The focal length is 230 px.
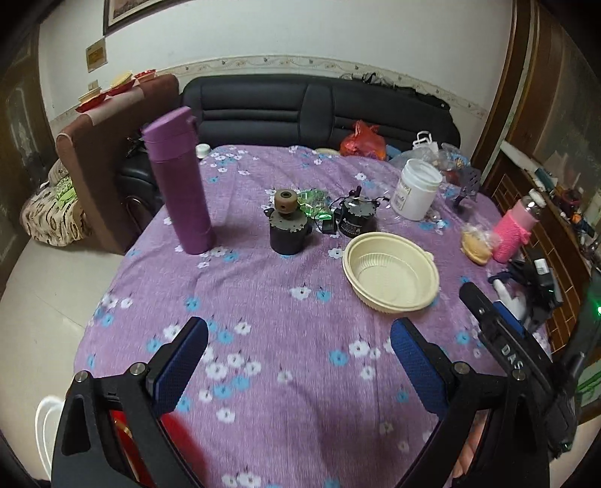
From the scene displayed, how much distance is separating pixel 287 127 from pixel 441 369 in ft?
4.578

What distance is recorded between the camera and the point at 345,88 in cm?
109.8

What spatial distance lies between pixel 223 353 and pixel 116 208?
1306 mm

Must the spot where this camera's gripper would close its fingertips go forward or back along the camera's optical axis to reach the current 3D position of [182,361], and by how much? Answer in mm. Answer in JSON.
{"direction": "back", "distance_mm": 50}

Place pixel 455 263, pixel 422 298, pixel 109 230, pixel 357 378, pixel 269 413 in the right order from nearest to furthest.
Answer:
pixel 269 413
pixel 357 378
pixel 422 298
pixel 455 263
pixel 109 230

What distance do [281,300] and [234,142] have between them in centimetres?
124.6

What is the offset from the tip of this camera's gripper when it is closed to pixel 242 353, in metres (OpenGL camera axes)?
(-0.072, -0.091, -0.133)

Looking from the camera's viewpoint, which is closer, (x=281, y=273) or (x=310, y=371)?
(x=310, y=371)

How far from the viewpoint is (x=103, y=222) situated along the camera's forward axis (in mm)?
955

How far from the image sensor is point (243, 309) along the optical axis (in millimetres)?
302

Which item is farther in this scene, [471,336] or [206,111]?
[206,111]

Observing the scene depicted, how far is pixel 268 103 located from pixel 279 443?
146.6 cm

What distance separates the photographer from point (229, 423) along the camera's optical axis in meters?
0.204

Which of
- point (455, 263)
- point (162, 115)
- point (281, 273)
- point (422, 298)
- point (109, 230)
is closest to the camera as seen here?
point (422, 298)

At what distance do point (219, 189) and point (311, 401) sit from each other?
425mm

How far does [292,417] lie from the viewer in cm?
21.7

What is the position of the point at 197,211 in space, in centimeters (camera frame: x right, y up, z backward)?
(-14.8, 6.0, -30.5)

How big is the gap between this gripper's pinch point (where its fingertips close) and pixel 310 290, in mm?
195

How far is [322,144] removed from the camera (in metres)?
1.249

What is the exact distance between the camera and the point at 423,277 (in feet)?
1.032

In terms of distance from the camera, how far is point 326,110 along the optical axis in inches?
45.09

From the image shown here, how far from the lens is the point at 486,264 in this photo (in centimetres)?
38.6

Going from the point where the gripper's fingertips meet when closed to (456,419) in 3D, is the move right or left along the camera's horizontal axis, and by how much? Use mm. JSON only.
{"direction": "right", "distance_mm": 47}

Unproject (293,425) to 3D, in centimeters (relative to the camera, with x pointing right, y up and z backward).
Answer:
(-0.7, -19.8, -21.0)

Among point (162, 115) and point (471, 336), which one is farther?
point (162, 115)

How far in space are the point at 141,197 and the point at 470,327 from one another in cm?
143.7

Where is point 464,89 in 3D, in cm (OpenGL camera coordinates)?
(119.7, 118.4, -102.4)
